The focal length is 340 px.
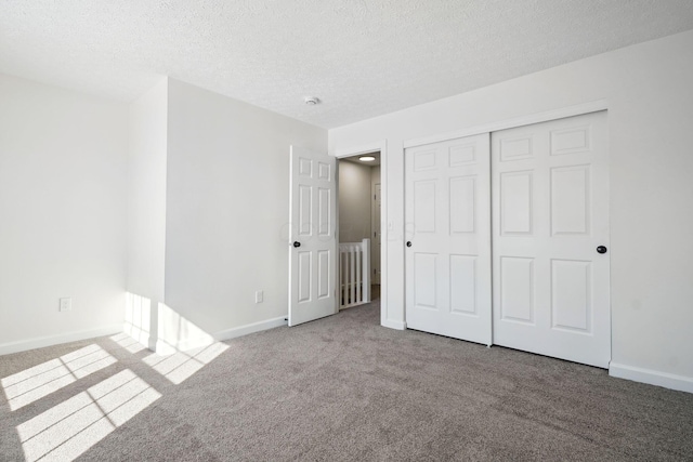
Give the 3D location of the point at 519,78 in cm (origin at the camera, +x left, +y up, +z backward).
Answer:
(-151, 134, -294)

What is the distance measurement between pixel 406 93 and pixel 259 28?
1.56 metres

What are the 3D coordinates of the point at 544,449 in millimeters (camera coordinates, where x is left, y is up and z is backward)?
(-953, -1055, -1622)

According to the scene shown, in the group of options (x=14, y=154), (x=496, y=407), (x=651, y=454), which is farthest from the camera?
(x=14, y=154)

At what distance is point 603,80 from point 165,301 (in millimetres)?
3955

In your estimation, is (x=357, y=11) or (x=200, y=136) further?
(x=200, y=136)

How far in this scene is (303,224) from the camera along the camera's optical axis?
12.9 ft

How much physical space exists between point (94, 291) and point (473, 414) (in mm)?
3641

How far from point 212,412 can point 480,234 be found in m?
2.60

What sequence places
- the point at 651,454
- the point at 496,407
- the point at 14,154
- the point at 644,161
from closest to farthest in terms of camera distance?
the point at 651,454, the point at 496,407, the point at 644,161, the point at 14,154

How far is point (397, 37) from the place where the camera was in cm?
236

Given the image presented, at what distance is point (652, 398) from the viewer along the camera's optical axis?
2.12m

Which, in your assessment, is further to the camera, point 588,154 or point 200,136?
point 200,136

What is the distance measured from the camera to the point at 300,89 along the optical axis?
10.5ft

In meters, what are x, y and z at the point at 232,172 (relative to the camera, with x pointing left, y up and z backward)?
(1.16, 0.59, -3.41)

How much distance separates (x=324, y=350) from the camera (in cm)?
301

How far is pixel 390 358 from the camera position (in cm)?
279

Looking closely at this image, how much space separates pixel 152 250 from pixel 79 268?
0.89 meters

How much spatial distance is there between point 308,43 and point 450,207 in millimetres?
1981

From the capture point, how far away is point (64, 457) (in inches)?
61.5

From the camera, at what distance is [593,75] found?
2.59 meters

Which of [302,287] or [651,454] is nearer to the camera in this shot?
[651,454]

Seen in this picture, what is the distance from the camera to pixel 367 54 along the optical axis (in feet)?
8.48
